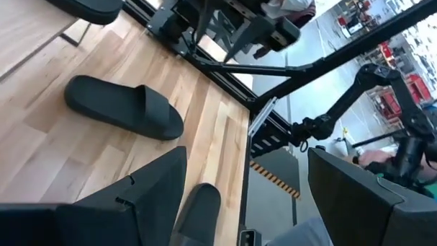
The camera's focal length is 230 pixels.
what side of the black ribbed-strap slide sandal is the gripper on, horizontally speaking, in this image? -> right
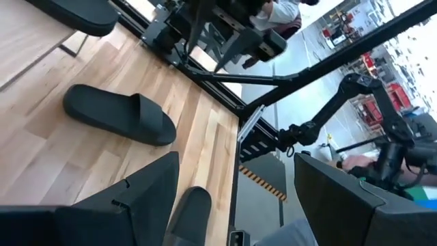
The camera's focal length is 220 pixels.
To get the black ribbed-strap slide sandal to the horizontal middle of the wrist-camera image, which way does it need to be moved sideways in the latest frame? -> right
